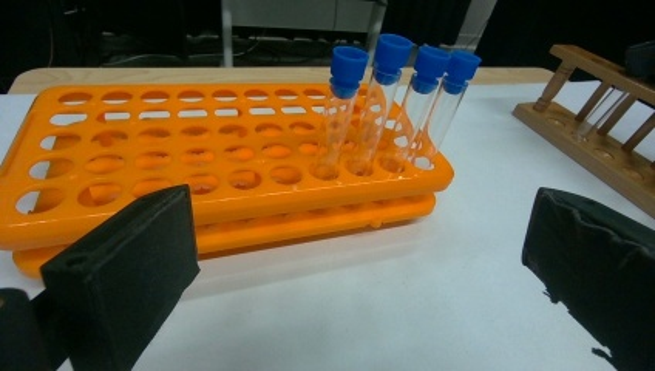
For this photo, is the spot at <54, 285> or the spot at <317, 323> closer to the camera? Answer: The spot at <54, 285>
Which one is less deep in the scene, the spot at <305, 150> or the spot at <360, 42>? Answer: The spot at <305, 150>
How far into the scene is the spot at <422, 262>, counting from the camera? Roughly is fine. Answer: About 9 in
